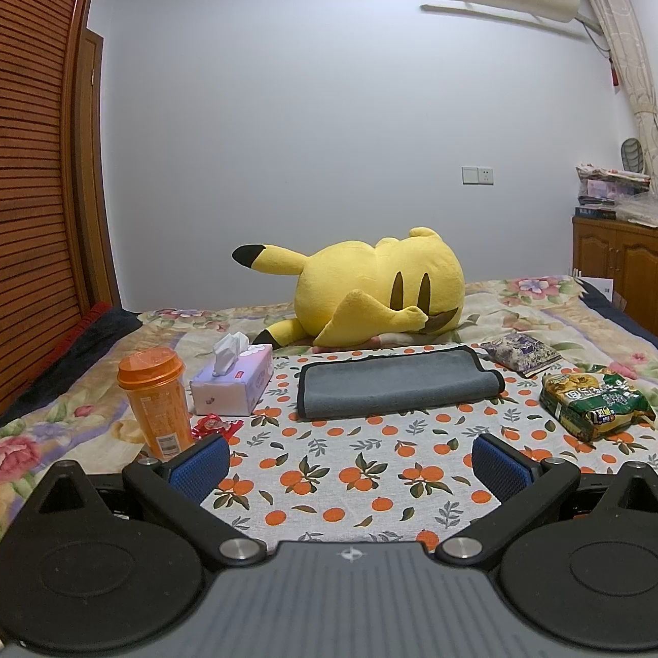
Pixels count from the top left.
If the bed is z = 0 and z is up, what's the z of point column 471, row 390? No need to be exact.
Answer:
~2 centimeters
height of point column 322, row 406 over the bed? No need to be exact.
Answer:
~2 centimeters
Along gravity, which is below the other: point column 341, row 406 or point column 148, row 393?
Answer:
point column 341, row 406
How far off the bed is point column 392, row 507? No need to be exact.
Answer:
~0 centimeters
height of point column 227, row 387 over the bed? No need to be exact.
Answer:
~5 centimeters
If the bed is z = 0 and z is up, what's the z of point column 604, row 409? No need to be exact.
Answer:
~4 centimeters
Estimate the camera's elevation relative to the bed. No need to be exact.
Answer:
~26 centimeters
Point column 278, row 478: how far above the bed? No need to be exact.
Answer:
~0 centimeters
